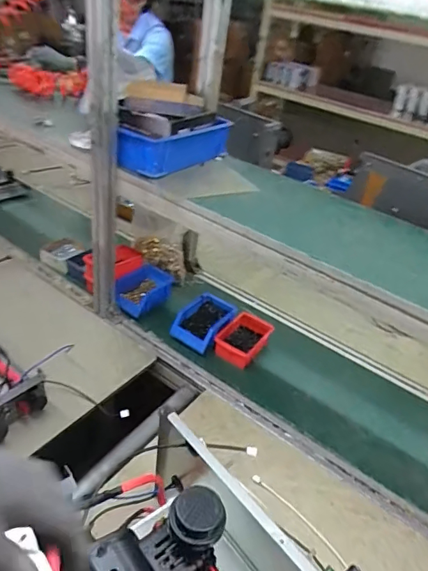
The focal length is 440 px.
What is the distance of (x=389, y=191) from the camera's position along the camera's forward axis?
1.288 m

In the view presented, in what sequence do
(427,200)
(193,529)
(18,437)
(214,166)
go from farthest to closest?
1. (427,200)
2. (214,166)
3. (18,437)
4. (193,529)

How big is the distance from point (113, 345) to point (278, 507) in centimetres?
51.7

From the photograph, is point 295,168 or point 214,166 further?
point 295,168

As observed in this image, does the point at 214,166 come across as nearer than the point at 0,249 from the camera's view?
Yes

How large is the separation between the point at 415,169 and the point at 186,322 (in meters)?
0.756

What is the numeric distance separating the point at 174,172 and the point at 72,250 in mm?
461

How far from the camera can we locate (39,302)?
1.144 metres

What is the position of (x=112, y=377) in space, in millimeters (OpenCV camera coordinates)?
(-226, 205, 975)

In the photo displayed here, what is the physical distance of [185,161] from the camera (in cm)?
98.2

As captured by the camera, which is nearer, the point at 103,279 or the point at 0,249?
the point at 103,279

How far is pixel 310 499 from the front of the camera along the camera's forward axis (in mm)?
808

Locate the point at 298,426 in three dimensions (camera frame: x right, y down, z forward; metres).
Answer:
(0.183, 0.304, 0.940)

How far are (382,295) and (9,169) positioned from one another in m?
1.490

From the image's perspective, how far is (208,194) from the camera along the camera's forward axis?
0.911 metres

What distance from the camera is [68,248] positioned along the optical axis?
1263 millimetres

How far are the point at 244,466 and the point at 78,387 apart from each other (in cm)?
38.6

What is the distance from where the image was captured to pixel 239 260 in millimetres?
1462

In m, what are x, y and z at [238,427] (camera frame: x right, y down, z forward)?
(0.052, 0.301, 0.922)

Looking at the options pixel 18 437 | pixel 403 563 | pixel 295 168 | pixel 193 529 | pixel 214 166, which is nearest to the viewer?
pixel 193 529

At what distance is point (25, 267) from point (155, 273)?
1.254 feet

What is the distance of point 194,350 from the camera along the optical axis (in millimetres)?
1058

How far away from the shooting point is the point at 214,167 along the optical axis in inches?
42.51
